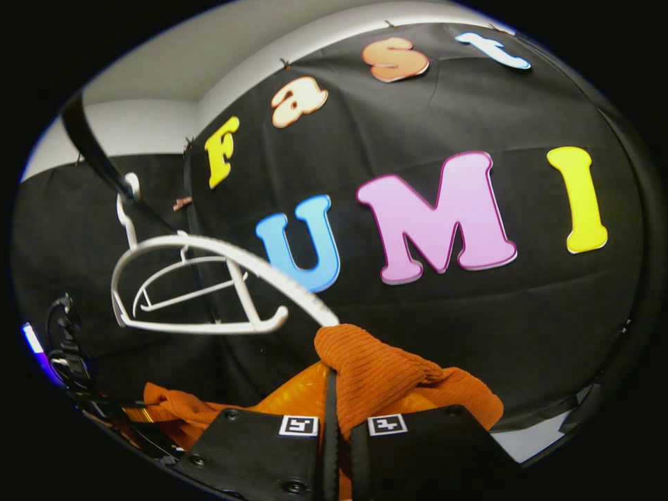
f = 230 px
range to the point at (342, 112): 517 mm.
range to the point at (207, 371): 787 mm.
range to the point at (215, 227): 859 mm.
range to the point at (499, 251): 385 mm.
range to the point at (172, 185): 910 mm.
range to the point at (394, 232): 509 mm.
